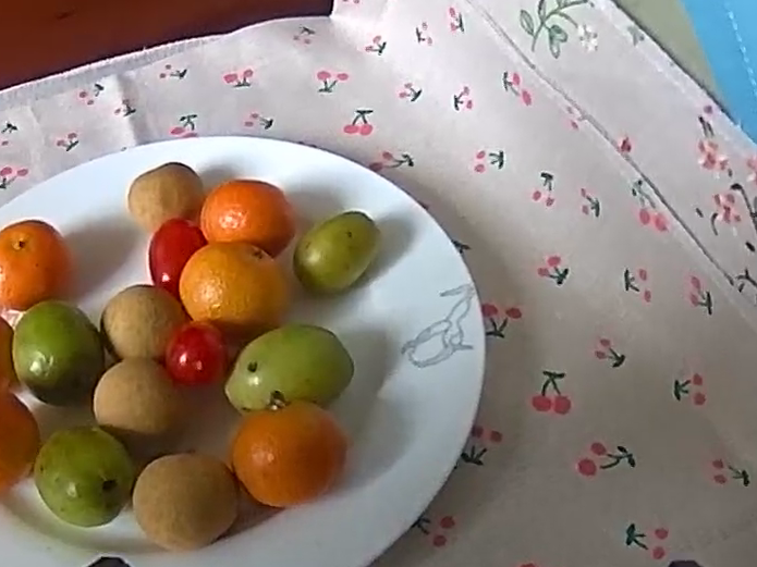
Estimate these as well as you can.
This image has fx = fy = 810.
Operator: In this photo, which way should my eyes move to go from the brown kiwi-like fruit at pixel <185, 497> to the green fruit at pixel <300, 359>, left or right?
A) right B) left
Robot: A
Operator: To widen the gap between the green fruit at pixel <300, 359> and the brown kiwi-like fruit at pixel <185, 497> by nudging only the brown kiwi-like fruit at pixel <185, 497>, which side of the brown kiwi-like fruit at pixel <185, 497> do you touch, left or right, in the camera's view?
A) right B) left
Robot: A
Operator: If pixel rows were numbered from the bottom of the photo upward, which of the brown kiwi-like fruit at pixel <185, 497> or the green fruit at pixel <300, 359> would sit on a lower-numbered row?
A) the brown kiwi-like fruit B) the green fruit
Robot: A
